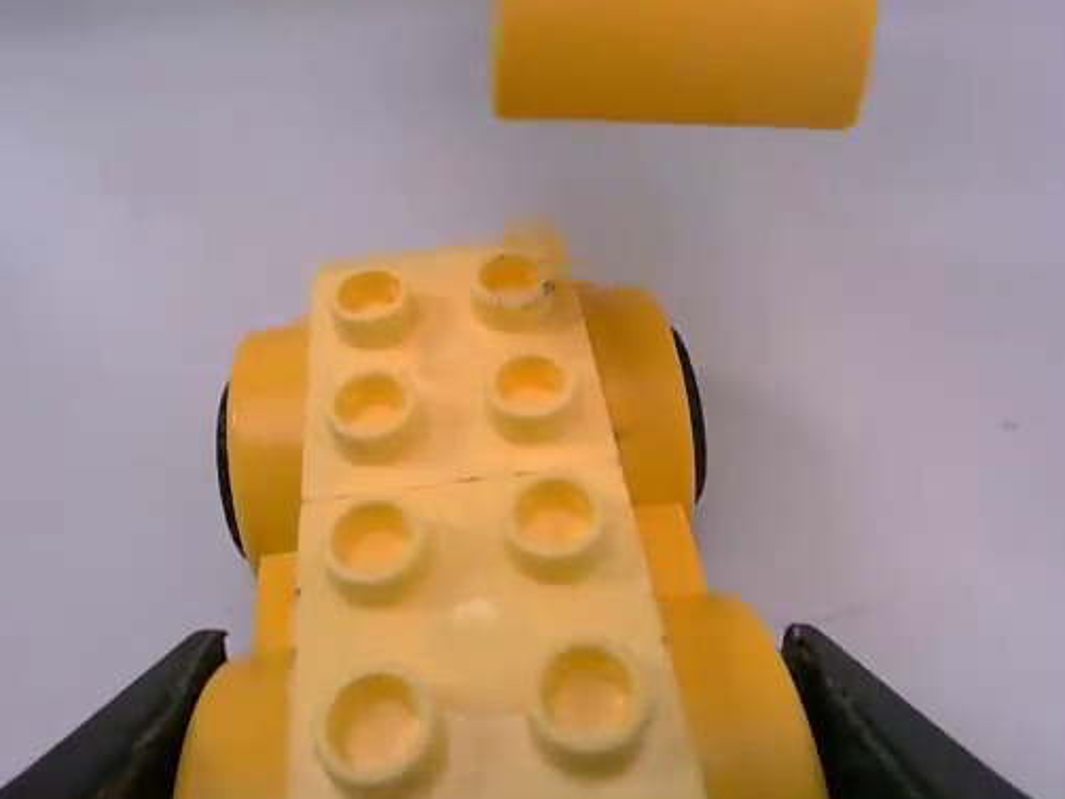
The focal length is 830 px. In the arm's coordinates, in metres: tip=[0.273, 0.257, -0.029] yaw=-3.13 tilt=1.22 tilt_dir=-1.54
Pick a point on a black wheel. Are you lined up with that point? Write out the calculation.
Black wheel: pixel (689, 386)
Where the gripper would land if lowered straight down: (512, 679)
Error right in the image: about 0.024 m
Error up in the image: about 0.035 m
Image right, in the arm's axes = (cos(yaw), sin(yaw)) = (cos(-3.13), sin(-3.13)) = (-1.000, -0.012)
Image up, in the arm's axes = (-sin(yaw), cos(yaw)) = (0.012, -1.000)
Move = error right * image right + error up * image up = 0.024 * (-1.000, -0.012) + 0.035 * (0.012, -1.000) = (-0.024, -0.035) m
Target = tip + move = (0.273, 0.257) + (-0.024, -0.035) = (0.249, 0.222) m
Length of the move = sqrt((-0.024)^2 + (-0.035)^2) = 0.042 m
Lined up (within 0.02 m)? 0.042 >= 0.02, so no
